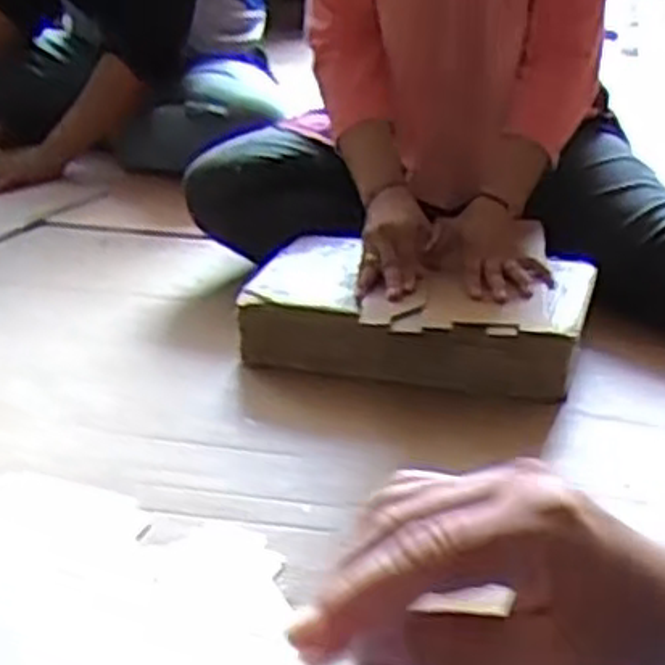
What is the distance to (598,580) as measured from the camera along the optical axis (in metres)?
0.284

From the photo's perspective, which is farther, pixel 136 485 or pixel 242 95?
pixel 242 95

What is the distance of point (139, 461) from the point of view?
1.019 meters

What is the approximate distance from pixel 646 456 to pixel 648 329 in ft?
0.730

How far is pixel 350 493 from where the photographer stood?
3.053ft

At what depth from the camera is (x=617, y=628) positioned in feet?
0.958

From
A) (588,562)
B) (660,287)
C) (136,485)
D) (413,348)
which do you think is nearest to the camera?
(588,562)

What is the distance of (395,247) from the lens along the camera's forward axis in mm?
1141

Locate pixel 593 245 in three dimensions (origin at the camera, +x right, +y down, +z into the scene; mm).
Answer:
(332, -111, 1259)

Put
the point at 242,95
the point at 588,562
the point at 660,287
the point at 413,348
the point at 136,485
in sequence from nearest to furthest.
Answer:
the point at 588,562 < the point at 136,485 < the point at 413,348 < the point at 660,287 < the point at 242,95

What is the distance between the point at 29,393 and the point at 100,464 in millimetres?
198

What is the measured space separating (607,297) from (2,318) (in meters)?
0.772

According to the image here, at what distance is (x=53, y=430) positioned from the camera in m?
1.084

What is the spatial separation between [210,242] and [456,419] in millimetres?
537

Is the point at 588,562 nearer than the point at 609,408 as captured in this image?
Yes

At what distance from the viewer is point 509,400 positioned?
110.6cm

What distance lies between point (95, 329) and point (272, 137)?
0.349m

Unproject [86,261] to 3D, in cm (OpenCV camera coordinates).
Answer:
(-35.2, -9.8, 150.3)

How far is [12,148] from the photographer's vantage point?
199.9cm

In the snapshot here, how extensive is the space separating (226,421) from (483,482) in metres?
0.788

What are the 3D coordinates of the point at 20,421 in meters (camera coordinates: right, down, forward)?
(-0.336, 0.098, 1.114)

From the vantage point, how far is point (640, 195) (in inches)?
52.75

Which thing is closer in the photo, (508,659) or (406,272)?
(508,659)
